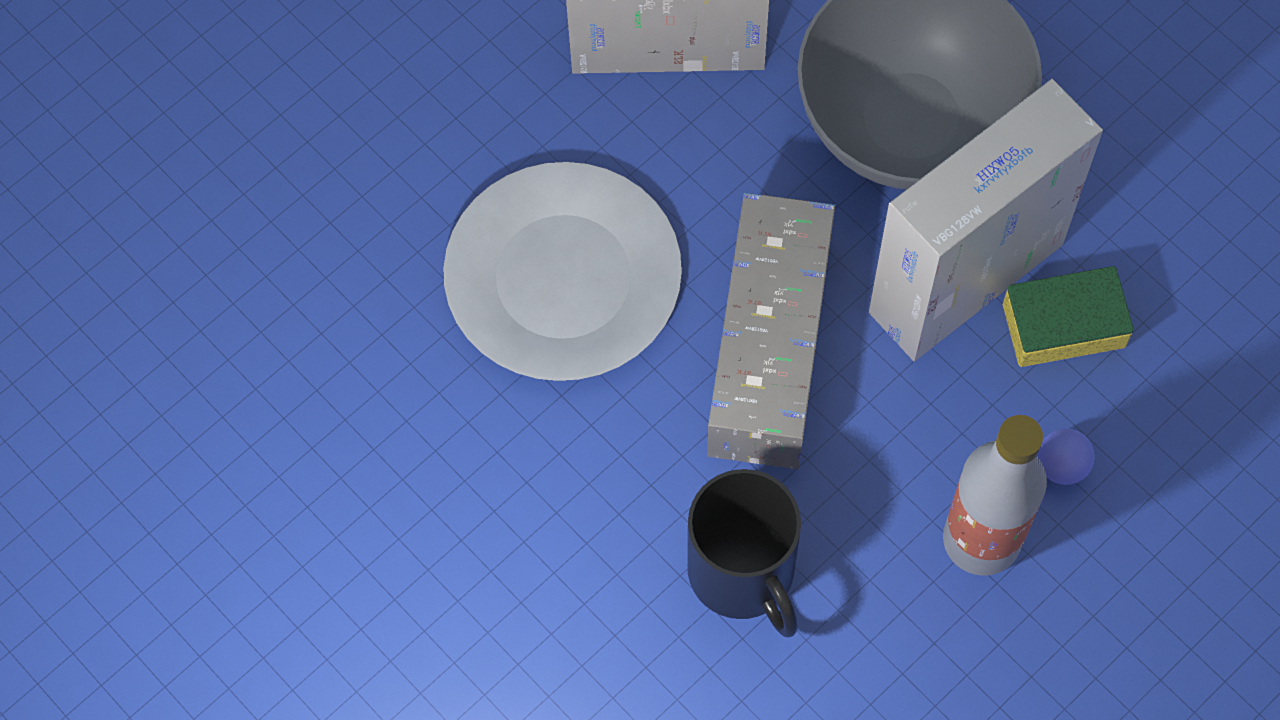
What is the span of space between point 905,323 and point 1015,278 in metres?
0.113

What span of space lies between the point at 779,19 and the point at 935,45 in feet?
0.431

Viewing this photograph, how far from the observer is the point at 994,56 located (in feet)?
6.649

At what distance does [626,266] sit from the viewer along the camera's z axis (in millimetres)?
1995

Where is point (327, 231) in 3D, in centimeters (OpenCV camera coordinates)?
(-25.1, -10.3, 201.4)

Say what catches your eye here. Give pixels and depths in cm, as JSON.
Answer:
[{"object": "box", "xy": [982, 219], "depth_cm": 178.4}]

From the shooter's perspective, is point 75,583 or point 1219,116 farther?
point 1219,116

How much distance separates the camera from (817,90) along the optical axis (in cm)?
201.4

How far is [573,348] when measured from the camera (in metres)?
1.965

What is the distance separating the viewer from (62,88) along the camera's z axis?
6.774 ft

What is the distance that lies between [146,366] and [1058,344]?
0.711 m

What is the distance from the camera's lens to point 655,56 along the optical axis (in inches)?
80.19

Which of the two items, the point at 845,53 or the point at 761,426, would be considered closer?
the point at 761,426

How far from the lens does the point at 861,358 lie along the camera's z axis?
6.456 ft

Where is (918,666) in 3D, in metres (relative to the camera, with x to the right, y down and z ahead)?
(0.208, 0.229, 1.877)

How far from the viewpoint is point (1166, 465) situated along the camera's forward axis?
1.932 metres

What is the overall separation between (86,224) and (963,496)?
29.23 inches
